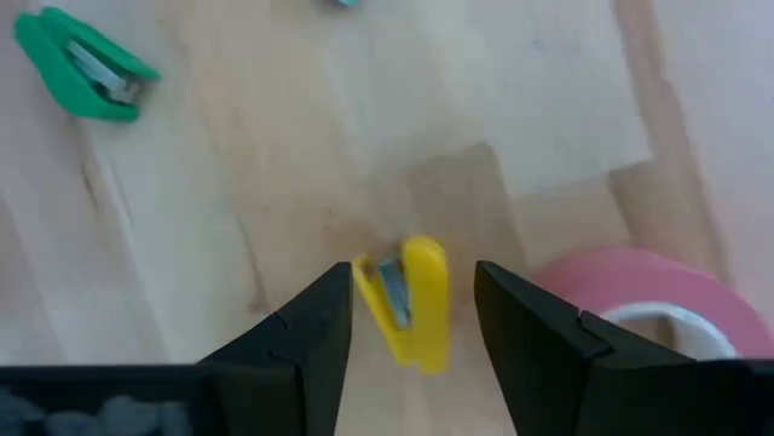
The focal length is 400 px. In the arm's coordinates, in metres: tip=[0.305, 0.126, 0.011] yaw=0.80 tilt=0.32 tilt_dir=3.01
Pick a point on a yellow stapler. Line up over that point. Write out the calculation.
Yellow stapler: pixel (402, 282)
Spot straight below the gripper: (423, 282)
Gap right in the picture ≈ -0.007 m
Gap up in the picture ≈ -0.003 m
Picture right, in the arm's axes = (cos(yaw), sin(yaw)) = (cos(0.80), sin(0.80)) = (0.697, 0.717)
Picture up, in the arm's axes = (-sin(yaw), cos(yaw)) = (-0.717, 0.697)
Move = gap right × picture right + gap up × picture up = -0.007 × (0.697, 0.717) + (-0.003) × (-0.717, 0.697) = (-0.003, -0.007) m
New position = tip + move = (0.305, 0.126) + (-0.003, -0.007) = (0.302, 0.119) m
Length of the move = √((-0.003)² + (-0.007)²) = 0.008 m
Lined up before moving (within 0.02 m)? 0.008 < 0.02, so yes
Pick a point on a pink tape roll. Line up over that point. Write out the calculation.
Pink tape roll: pixel (611, 280)
Spot straight below the gripper: (423, 282)
Gap right in the picture ≈ 0.050 m
Gap up in the picture ≈ 0.001 m
Picture right, in the arm's axes = (cos(yaw), sin(yaw)) = (cos(0.80), sin(0.80)) = (0.697, 0.717)
Picture up, in the arm's axes = (-sin(yaw), cos(yaw)) = (-0.717, 0.697)
Move = gap right × picture right + gap up × picture up = 0.050 × (0.697, 0.717) + 0.001 × (-0.717, 0.697) = (0.034, 0.037) m
New position = tip + move = (0.305, 0.126) + (0.034, 0.037) = (0.339, 0.163) m
Length of the move = √(0.034² + 0.037²) = 0.050 m
Lined up before moving (within 0.02 m)? 0.050 ≥ 0.02, so no
